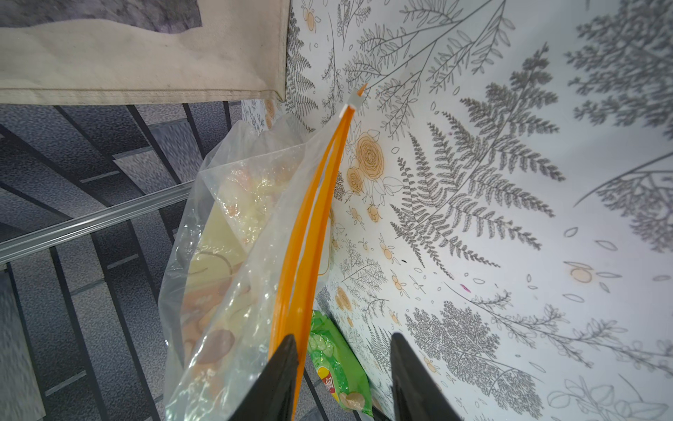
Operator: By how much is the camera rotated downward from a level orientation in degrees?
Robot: 25 degrees
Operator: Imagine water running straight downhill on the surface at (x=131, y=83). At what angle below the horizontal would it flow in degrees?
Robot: 84 degrees
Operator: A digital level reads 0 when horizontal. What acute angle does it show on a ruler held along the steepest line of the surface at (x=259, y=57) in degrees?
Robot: 83 degrees
